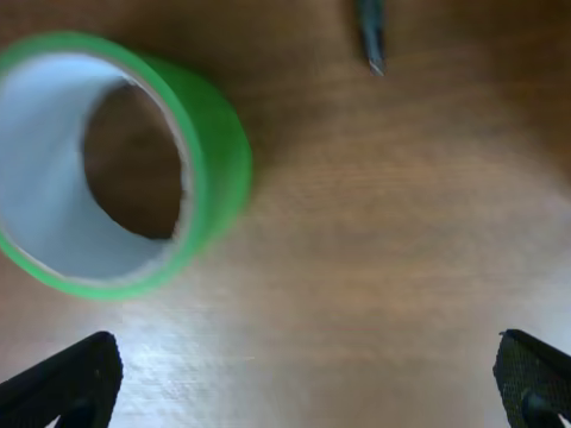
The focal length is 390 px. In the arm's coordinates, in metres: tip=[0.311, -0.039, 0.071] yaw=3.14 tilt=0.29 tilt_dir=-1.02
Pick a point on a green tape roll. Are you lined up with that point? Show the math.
Green tape roll: pixel (42, 87)
Where the gripper would land: (341, 251)
Gap right in the picture ≈ -0.105 m
Gap up in the picture ≈ 0.069 m
Picture right, in the arm's axes = (cos(yaw), sin(yaw)) = (cos(3.14), sin(3.14)) = (-1.000, 0.002)
Picture up, in the arm's axes = (-sin(yaw), cos(yaw)) = (-0.002, -1.000)
Move = gap right × picture right + gap up × picture up = -0.105 × (-1.000, 0.002) + 0.069 × (-0.002, -1.000) = (0.105, -0.069) m
New position = tip + move = (0.311, -0.039) + (0.105, -0.069) = (0.416, -0.108) m
Length of the move = √(0.105² + (-0.069)²) = 0.126 m
Lined up (within 0.02 m)? 0.126 ≥ 0.02, so no
